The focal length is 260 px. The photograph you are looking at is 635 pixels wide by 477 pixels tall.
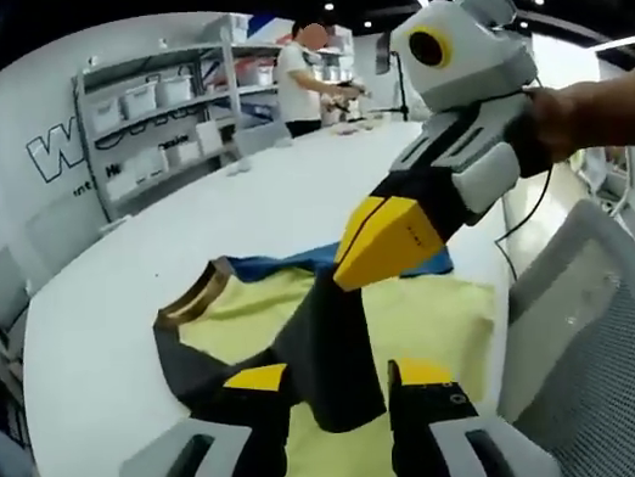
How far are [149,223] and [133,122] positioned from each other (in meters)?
1.430

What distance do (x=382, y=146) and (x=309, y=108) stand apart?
89.1 cm

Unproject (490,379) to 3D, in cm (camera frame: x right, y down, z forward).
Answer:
(17.4, 14.3, 19.0)

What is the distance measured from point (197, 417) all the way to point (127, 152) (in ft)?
9.337

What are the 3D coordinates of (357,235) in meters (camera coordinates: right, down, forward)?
(0.019, -0.001, 0.121)

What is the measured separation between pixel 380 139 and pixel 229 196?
837 millimetres

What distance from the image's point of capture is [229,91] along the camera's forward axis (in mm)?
2180

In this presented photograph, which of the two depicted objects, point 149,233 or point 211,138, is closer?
point 149,233

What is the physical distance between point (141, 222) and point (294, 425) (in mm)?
885

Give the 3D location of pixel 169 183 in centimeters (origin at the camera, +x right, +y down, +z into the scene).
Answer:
(-158.3, -59.1, 239.6)

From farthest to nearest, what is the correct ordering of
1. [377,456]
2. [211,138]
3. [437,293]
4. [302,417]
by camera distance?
[211,138] > [437,293] > [302,417] > [377,456]

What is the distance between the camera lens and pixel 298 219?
1.848 feet

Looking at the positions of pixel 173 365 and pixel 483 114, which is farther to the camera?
pixel 173 365

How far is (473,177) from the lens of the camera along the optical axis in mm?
86

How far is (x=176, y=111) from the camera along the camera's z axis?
2.343 metres

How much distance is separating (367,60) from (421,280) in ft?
19.172

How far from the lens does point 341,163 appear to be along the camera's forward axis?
902mm

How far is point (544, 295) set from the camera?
230 millimetres

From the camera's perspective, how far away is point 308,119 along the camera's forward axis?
1747 mm

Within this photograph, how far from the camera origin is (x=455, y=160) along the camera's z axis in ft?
0.310

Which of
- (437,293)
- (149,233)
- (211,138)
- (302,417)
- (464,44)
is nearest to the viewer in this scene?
(464,44)

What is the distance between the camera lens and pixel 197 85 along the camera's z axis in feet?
8.035

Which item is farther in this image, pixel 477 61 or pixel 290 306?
pixel 290 306
